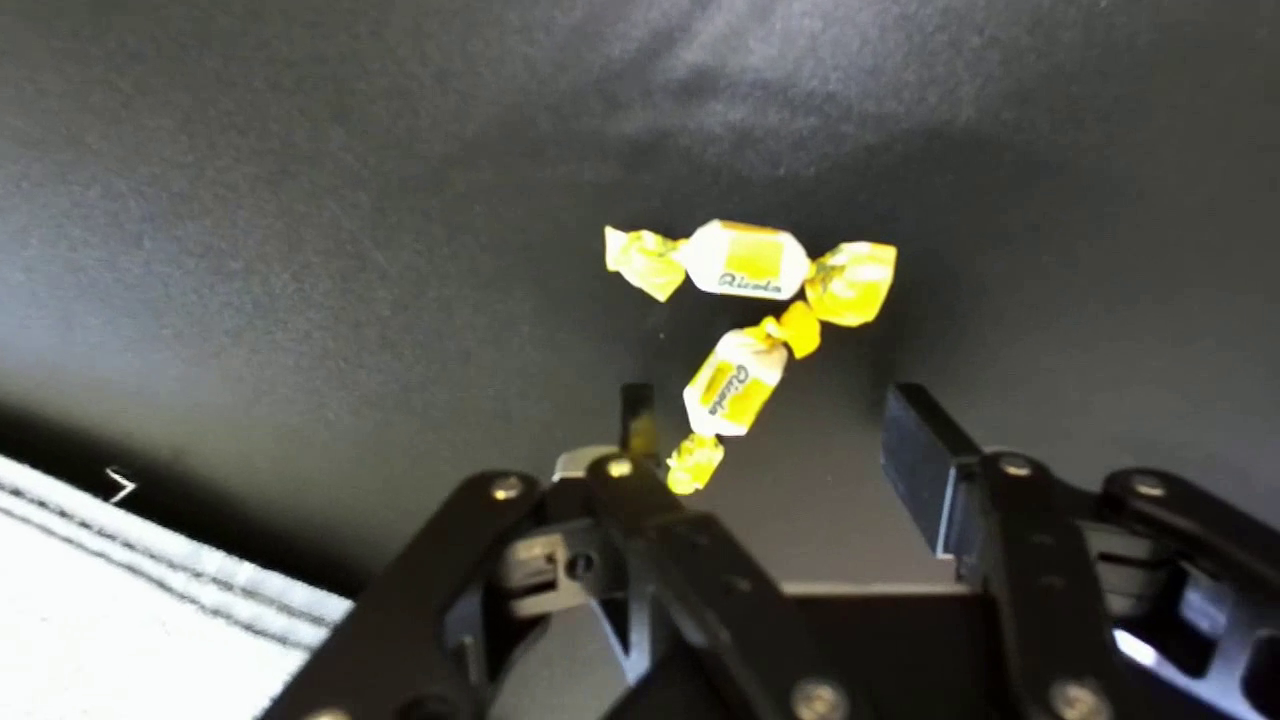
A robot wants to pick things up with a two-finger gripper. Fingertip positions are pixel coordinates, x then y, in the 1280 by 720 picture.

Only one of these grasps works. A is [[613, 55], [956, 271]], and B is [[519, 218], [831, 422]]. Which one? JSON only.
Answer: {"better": "B", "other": "slips"}

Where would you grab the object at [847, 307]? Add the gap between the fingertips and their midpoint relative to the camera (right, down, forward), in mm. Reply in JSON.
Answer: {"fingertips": [[549, 267], [929, 320]], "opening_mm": 89, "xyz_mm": [21, -16, 171]}

